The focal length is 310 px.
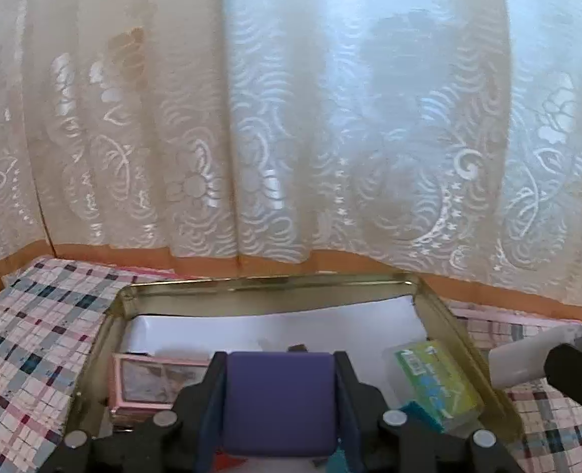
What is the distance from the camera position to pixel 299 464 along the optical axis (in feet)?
0.506

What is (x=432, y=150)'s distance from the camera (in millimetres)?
257

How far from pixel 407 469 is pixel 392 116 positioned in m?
0.281

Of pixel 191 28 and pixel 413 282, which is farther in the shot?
pixel 413 282

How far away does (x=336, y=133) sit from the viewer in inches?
11.63

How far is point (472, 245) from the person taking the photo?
287mm

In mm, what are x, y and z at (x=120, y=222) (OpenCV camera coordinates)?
(-212, -23, 342)

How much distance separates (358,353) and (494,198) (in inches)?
8.05

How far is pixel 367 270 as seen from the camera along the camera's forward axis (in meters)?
0.342

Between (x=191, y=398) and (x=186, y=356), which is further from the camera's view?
(x=186, y=356)

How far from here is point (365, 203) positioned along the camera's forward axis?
31.4 cm

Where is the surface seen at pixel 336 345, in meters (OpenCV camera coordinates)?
(0.041, 0.095, 0.255)

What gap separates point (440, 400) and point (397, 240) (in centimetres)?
17.7

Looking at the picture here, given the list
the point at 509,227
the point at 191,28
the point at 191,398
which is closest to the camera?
the point at 191,398

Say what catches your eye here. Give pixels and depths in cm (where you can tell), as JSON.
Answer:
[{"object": "lace curtain", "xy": [289, 116]}, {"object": "gold tin tray", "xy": [269, 286], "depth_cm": 27.9}, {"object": "pink box", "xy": [153, 384], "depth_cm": 14.1}, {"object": "purple block", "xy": [280, 402], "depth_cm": 9.1}, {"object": "green packet", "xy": [437, 387], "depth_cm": 18.4}]

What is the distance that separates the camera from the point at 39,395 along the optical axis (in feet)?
0.567

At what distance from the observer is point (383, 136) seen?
10.98 inches

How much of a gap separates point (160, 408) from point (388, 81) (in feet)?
1.022
